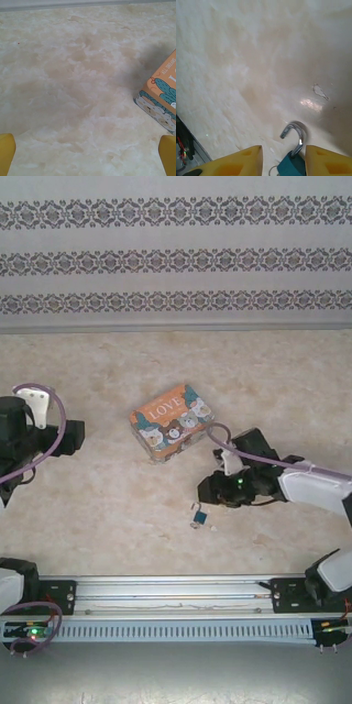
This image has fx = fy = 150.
[INFO] TCP to the silver shackle @ (301, 138) along tool axis: 2.1 centimeters
[INFO] sideways offset of the silver shackle @ (301, 138) from fingertips: Right 1.3 centimeters
